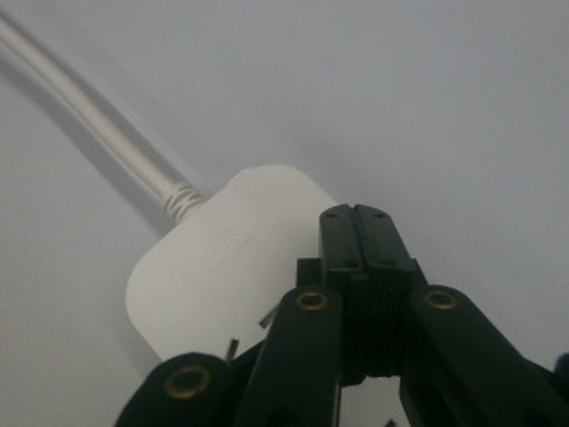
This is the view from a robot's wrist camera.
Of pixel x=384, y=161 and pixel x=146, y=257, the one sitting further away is pixel x=384, y=161.
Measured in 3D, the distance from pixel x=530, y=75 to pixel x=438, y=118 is 0.056 metres.
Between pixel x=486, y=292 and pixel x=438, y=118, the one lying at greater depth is pixel x=438, y=118.
